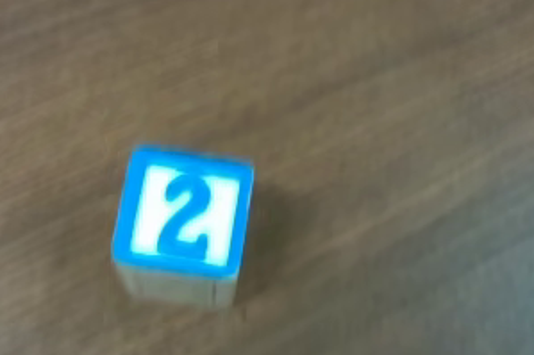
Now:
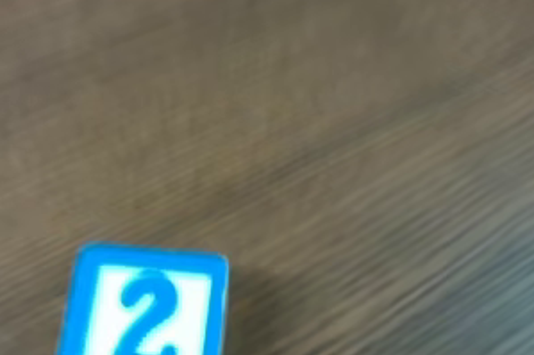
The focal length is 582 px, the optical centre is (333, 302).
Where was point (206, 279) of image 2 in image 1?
[234, 182]
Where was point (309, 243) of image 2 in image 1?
[320, 167]
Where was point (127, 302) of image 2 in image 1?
[170, 197]
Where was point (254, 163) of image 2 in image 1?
[275, 93]
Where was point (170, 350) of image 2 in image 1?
[203, 238]
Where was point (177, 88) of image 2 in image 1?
[210, 20]
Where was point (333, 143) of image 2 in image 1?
[345, 80]
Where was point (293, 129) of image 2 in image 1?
[311, 65]
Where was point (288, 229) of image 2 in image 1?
[302, 153]
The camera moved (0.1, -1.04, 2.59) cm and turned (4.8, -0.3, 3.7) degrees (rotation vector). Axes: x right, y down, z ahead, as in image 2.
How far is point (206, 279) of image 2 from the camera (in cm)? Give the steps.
In image 1: (234, 182)
Lens distortion: small
With the camera's turn undone = (234, 182) rotated by (-4.8, 0.3, -3.7) degrees = (233, 239)
Shift in y = 239 - 279 = -40 px
Pixels from centre = 239 - 302 = -63 px
Depth = (focal length * move down - pixels from centre * move ahead) / shift = (582 * (-1.04) - (-63) * 2.59) / (-40) = (-605.28 - (-163.17)) / (-40) = -442.11 / (-40) = 11.1 cm
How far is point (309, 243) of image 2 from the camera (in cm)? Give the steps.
In image 1: (320, 167)
Lens distortion: small
With the camera's turn undone = (320, 167) rotated by (-4.8, 0.3, -3.7) degrees = (316, 218)
Shift in y = 218 - 243 = -25 px
Pixels from centre = 218 - 302 = -84 px
Depth = (focal length * move down - pixels from centre * move ahead) / shift = (582 * (-1.04) - (-84) * 2.59) / (-25) = (-605.28 - (-217.56)) / (-25) = -387.72 / (-25) = 15.5 cm
